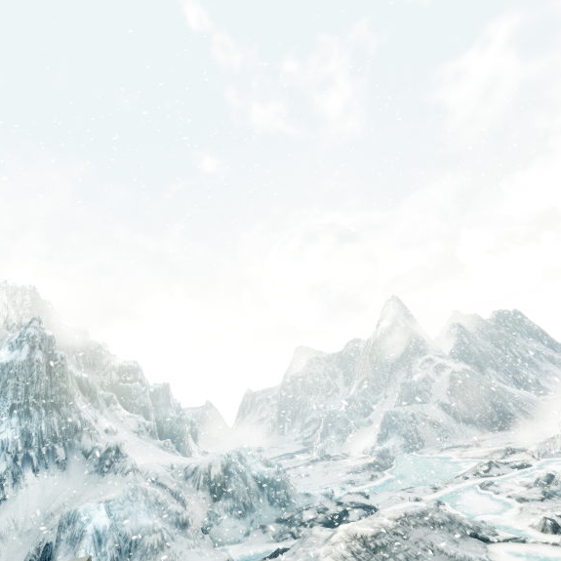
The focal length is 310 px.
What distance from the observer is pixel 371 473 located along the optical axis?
33502mm

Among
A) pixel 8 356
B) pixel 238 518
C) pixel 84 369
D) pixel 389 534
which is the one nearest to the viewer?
pixel 389 534

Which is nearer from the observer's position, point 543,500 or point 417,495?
point 543,500

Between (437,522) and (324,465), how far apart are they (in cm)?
3091

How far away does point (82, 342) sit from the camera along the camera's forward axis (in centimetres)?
4293

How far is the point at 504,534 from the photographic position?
15.0 metres

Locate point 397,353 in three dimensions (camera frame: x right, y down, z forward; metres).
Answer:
(27.60, 17.79, 74.28)

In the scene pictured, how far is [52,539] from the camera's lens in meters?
14.5

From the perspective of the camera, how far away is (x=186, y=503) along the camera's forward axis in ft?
69.4

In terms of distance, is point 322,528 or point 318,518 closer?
point 322,528

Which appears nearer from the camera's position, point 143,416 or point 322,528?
point 322,528

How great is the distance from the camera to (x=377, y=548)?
13.5 meters

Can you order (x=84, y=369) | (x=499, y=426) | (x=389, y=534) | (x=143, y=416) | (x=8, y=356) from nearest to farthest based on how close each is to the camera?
1. (x=389, y=534)
2. (x=8, y=356)
3. (x=143, y=416)
4. (x=84, y=369)
5. (x=499, y=426)

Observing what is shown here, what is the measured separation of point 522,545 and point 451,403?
42.4 metres

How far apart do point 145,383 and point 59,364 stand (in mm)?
17575

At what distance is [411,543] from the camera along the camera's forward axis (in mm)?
14034

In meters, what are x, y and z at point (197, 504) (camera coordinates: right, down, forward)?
(-6.07, 16.47, 21.83)

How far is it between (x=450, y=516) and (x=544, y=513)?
503 centimetres

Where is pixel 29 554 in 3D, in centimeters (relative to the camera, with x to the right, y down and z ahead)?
(-1196, 1313, 1389)

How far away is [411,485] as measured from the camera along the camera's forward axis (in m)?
27.8

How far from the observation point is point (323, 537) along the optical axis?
16.2 meters

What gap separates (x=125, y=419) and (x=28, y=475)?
561 inches

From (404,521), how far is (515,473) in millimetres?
16446
